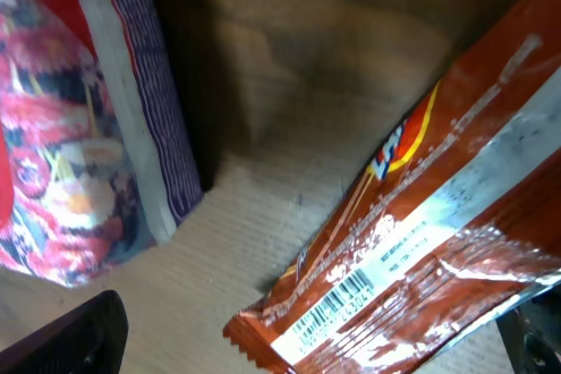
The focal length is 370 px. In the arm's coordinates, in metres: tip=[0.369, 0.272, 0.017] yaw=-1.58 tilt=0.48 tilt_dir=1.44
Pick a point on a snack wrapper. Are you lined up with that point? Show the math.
Snack wrapper: at (508, 190)
Where the gripper would land: (321, 284)
Offset right in the image ≈ 0.042 m
Offset up in the image ≈ 0.037 m
Image right, in the arm's axes = (cos(yaw), sin(yaw)) = (cos(-1.58), sin(-1.58)) = (-0.009, -1.000)
Image up, in the arm's axes = (-sin(yaw), cos(yaw)) = (1.000, -0.009)
Move = offset right * image right + offset up * image up = 0.042 * (-0.009, -1.000) + 0.037 * (1.000, -0.009) = (0.037, -0.042) m
Goal = tip + move = (0.369, 0.272) + (0.037, -0.042) = (0.406, 0.230) m
Length of the move = sqrt(0.037^2 + (-0.042)^2) = 0.056 m
Lined up (within 0.02 m)? 0.056 >= 0.02, so no
